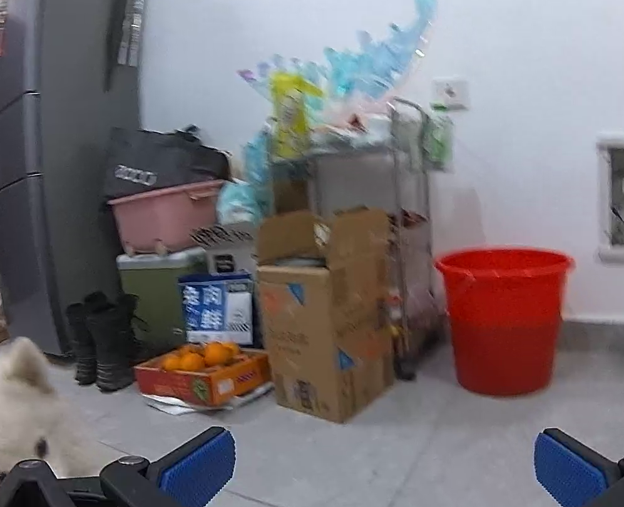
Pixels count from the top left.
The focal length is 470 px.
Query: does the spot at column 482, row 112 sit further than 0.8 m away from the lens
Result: Yes.
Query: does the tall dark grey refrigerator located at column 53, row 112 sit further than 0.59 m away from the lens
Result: Yes.
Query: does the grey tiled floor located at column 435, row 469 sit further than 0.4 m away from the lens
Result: Yes.
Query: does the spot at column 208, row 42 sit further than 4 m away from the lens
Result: No.
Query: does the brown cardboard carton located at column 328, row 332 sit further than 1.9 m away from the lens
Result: No.
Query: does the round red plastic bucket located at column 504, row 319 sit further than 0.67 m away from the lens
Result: Yes.
